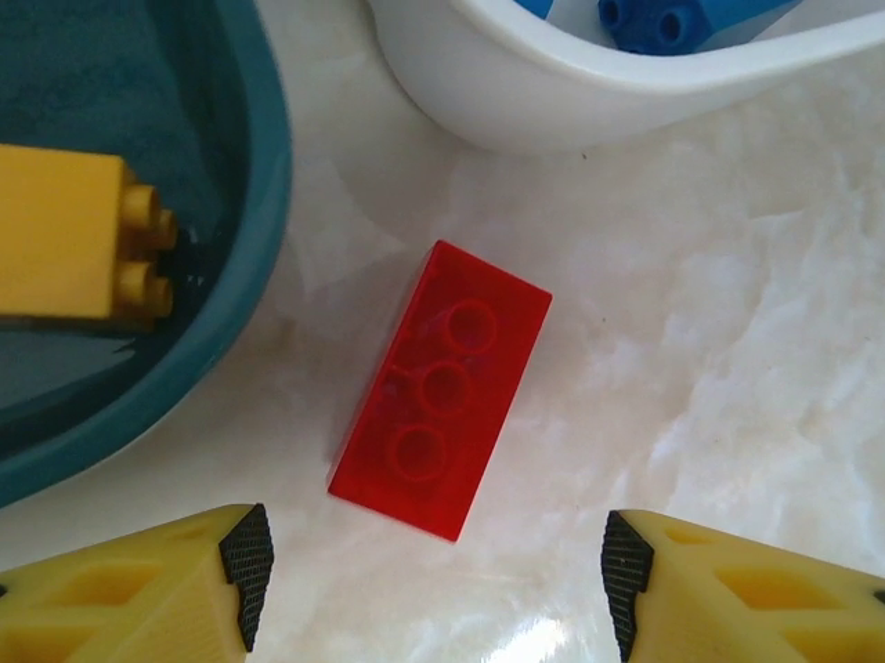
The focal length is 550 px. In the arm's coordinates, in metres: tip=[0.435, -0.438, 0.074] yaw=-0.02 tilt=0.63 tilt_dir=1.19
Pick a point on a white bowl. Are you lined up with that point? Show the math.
White bowl: pixel (515, 83)
Where the gripper would land if it went straight down: (404, 504)
Error right in the picture ≈ 0.015 m
Error up in the picture ≈ 0.086 m
Picture right, in the arm's axes = (cos(yaw), sin(yaw)) = (cos(-0.02), sin(-0.02)) = (1.000, -0.020)
Picture up, in the arm's axes = (-sin(yaw), cos(yaw)) = (0.020, 1.000)
Move = error right · picture right + error up · picture up = 0.015 · (1.000, -0.020) + 0.086 · (0.020, 1.000) = (0.017, 0.086) m
Goal = tip + move = (0.435, -0.438) + (0.017, 0.086) = (0.452, -0.352) m
Length of the move = √(0.017² + 0.086²) = 0.088 m
Lined up (within 0.02 m)? 0.088 ≥ 0.02, so no
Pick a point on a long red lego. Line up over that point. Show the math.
Long red lego: pixel (437, 401)
Where the gripper would land if it went straight down: (404, 504)
Error right in the picture ≈ 0.008 m
Error up in the picture ≈ 0.023 m
Picture right, in the arm's axes = (cos(yaw), sin(yaw)) = (cos(-0.02), sin(-0.02)) = (1.000, -0.020)
Picture up, in the arm's axes = (-sin(yaw), cos(yaw)) = (0.020, 1.000)
Move = error right · picture right + error up · picture up = 0.008 · (1.000, -0.020) + 0.023 · (0.020, 1.000) = (0.008, 0.023) m
Goal = tip + move = (0.435, -0.438) + (0.008, 0.023) = (0.443, -0.415) m
Length of the move = √(0.008² + 0.023²) = 0.024 m
Lined up before the move (within 0.02 m)? 0.024 ≥ 0.02, so no
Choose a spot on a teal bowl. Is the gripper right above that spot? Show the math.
Teal bowl: pixel (161, 83)
Where the gripper would land if it went straight down: (404, 504)
Error right in the picture ≈ -0.061 m
Error up in the picture ≈ 0.102 m
Picture right, in the arm's axes = (cos(yaw), sin(yaw)) = (cos(-0.02), sin(-0.02)) = (1.000, -0.020)
Picture up, in the arm's axes = (-sin(yaw), cos(yaw)) = (0.020, 1.000)
Move = error right · picture right + error up · picture up = -0.061 · (1.000, -0.020) + 0.102 · (0.020, 1.000) = (-0.059, 0.103) m
Goal = tip + move = (0.435, -0.438) + (-0.059, 0.103) = (0.376, -0.335) m
Length of the move = √((-0.059)² + 0.103²) = 0.119 m
Lined up (within 0.02 m)? 0.119 ≥ 0.02, so no
